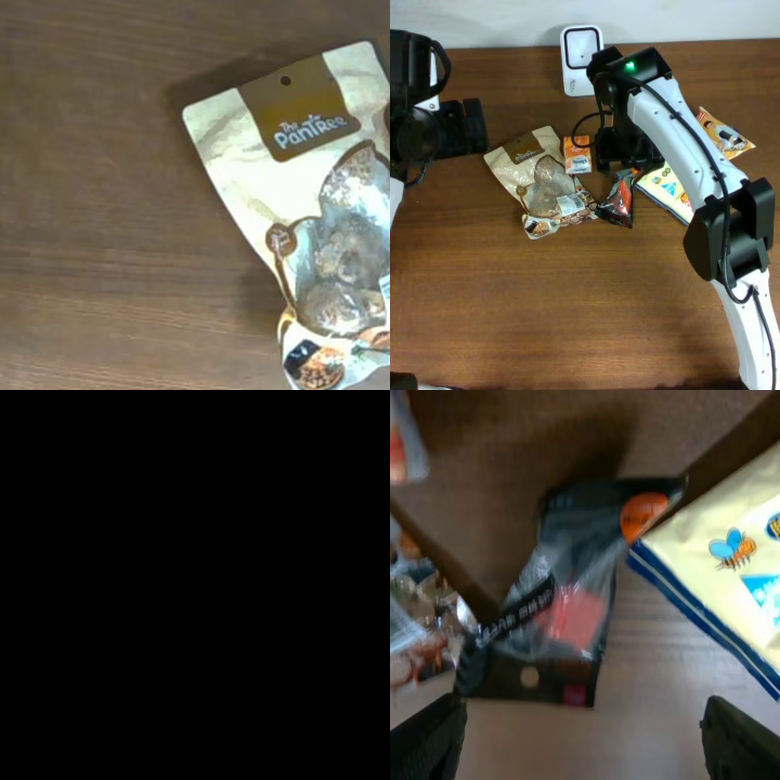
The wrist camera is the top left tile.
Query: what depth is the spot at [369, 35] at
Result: 413 millimeters.
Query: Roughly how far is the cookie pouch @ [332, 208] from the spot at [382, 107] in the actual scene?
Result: 86 millimeters.
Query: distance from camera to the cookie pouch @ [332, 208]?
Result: 375 millimeters.
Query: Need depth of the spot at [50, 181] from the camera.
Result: 395 millimeters.
